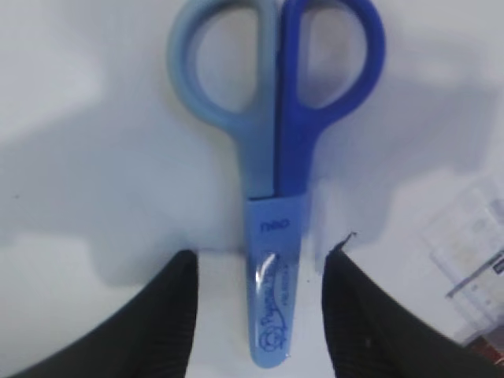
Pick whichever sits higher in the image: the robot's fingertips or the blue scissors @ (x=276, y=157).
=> the blue scissors @ (x=276, y=157)
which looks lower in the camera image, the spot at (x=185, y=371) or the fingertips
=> the spot at (x=185, y=371)
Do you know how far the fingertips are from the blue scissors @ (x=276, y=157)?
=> 1.6in
